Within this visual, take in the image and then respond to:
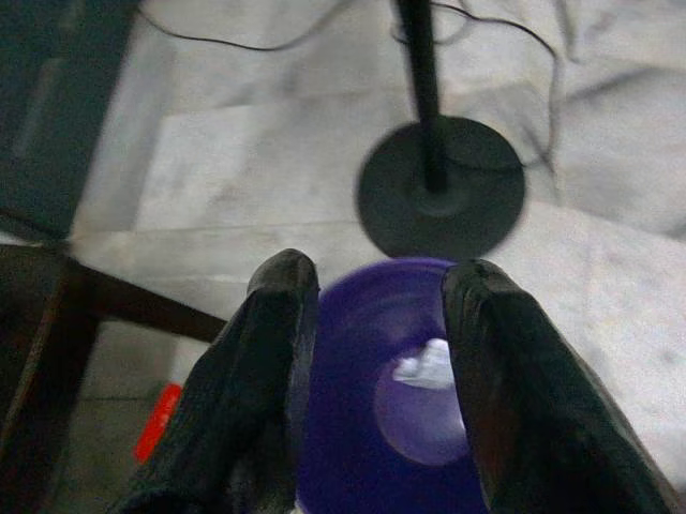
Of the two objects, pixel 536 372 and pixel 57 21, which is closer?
pixel 536 372

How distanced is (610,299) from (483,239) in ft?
0.648

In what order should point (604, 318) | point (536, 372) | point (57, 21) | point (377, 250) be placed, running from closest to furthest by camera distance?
point (536, 372)
point (604, 318)
point (377, 250)
point (57, 21)

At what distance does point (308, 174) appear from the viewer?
83.4 centimetres

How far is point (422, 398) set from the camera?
2.093 ft

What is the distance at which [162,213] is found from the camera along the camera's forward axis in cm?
88.7

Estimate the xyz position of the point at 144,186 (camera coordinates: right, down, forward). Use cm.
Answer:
(-41.7, -13.9, 91.9)

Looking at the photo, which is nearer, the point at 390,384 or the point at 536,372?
the point at 536,372

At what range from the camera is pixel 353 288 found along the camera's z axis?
1.491 ft

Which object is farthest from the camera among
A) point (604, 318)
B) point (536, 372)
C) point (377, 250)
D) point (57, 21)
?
point (57, 21)

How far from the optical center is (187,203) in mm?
879

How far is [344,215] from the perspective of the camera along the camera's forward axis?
78.9cm

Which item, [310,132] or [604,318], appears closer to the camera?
[604,318]

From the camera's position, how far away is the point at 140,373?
0.779m

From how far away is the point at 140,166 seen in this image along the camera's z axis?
937 mm

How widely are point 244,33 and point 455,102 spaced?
51.0 cm

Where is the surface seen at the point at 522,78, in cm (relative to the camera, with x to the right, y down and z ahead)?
(32.4, -31.1, 77.7)

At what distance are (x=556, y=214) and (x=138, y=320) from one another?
0.617 metres

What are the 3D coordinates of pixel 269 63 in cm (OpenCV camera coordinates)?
(-15.5, -40.5, 93.4)

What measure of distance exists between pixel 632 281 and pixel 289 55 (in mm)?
766

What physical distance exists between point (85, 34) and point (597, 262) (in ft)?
3.608

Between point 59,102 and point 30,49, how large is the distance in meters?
0.099

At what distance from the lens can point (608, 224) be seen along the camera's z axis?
26.25 inches
